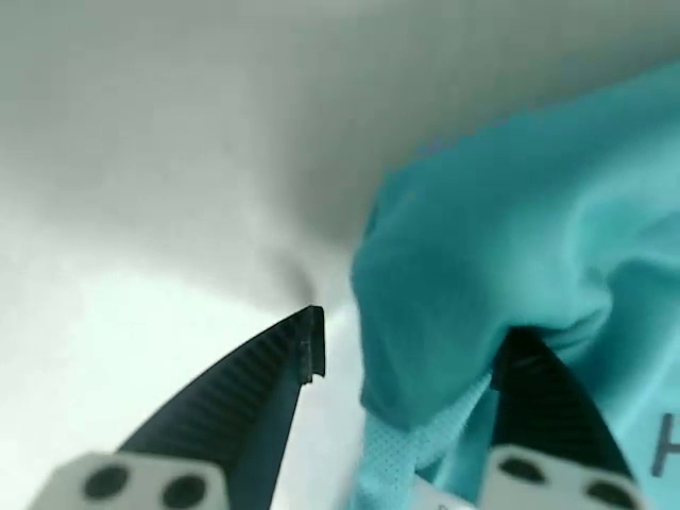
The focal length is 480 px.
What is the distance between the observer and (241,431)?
3.50 inches

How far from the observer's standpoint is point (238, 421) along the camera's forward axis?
0.300ft

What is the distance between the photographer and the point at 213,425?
9.0 centimetres

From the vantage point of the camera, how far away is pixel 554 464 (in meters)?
0.079

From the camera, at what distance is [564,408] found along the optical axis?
94mm

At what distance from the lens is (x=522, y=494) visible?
0.072 meters

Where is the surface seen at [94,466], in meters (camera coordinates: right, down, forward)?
(-0.040, 0.033, 0.075)

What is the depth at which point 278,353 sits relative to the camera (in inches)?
4.49

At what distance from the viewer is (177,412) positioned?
0.304 ft

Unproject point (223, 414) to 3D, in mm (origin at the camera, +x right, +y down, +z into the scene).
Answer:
(-25, 31, 93)

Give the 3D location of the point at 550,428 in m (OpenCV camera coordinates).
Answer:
(0.037, 0.032, 0.088)

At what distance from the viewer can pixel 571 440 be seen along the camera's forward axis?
0.086 metres
